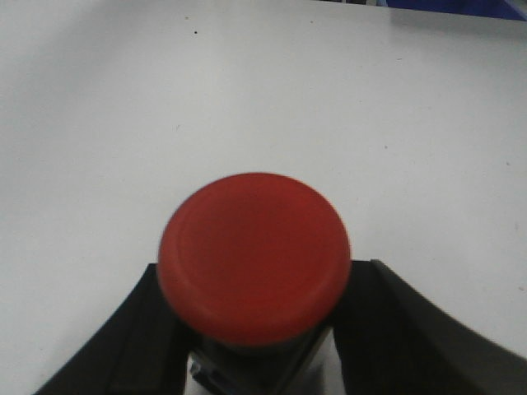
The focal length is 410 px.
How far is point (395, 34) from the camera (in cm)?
26.5
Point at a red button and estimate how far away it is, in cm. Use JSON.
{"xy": [255, 255], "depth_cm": 8.0}
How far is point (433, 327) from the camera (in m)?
0.08
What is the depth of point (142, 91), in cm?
22.3
